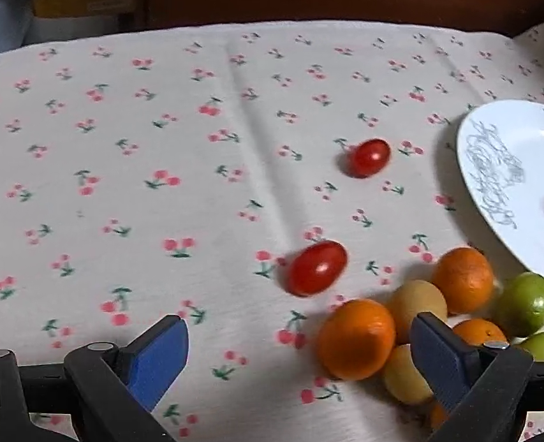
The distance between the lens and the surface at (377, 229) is 24.7cm.
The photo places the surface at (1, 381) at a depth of 7.9cm.
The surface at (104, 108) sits 28.1cm from the camera.
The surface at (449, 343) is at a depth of 11.3cm.
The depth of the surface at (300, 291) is 21.1cm.
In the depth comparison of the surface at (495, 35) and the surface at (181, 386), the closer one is the surface at (181, 386).
